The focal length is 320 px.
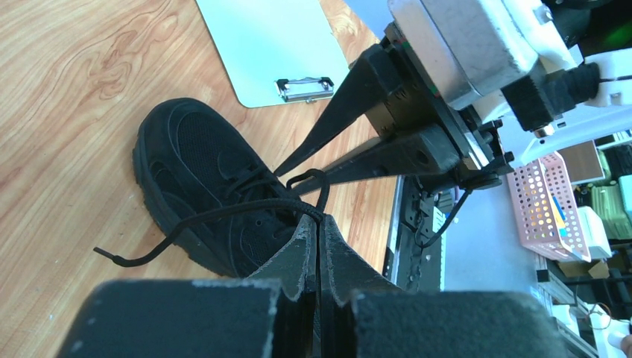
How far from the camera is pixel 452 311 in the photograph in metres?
0.03

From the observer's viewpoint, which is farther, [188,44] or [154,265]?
[188,44]

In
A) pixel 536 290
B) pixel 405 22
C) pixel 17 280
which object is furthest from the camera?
pixel 536 290

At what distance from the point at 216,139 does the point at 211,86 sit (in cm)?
11.9

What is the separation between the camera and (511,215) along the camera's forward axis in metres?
0.77

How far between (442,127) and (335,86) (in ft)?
1.12

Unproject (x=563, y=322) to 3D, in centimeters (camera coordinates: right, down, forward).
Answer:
(56.8, 32.9, 74.7)

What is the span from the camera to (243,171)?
0.24m

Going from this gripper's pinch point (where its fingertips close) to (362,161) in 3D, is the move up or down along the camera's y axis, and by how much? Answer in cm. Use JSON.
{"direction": "up", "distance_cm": 2.9}

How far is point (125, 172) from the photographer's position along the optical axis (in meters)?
0.26

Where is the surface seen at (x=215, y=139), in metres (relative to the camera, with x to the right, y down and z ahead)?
(-0.081, -0.033, 0.247)

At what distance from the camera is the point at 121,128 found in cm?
27.0

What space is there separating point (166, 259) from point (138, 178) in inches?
2.71

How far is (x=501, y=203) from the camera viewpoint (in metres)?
0.75

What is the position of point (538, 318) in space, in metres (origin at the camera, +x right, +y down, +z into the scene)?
(0.022, 0.014, 0.033)

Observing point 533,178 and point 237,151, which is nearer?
point 237,151

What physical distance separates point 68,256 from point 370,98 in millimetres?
230

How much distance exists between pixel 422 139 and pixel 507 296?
0.12 m

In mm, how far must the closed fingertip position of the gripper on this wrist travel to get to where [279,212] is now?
95

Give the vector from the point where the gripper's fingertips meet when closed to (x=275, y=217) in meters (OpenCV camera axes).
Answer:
(-0.032, 0.008, 0.085)

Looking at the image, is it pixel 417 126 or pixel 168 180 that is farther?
pixel 168 180

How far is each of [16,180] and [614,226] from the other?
416.3 cm

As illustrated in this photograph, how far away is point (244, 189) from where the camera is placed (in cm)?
23.8

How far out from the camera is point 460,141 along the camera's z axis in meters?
0.15

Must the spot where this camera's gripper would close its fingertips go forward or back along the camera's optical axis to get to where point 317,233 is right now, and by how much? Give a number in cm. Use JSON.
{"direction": "back", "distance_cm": 3.2}

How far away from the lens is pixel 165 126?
23.5 centimetres

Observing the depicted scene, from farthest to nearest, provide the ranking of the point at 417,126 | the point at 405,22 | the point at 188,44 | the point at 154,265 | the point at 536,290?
the point at 536,290, the point at 188,44, the point at 154,265, the point at 417,126, the point at 405,22
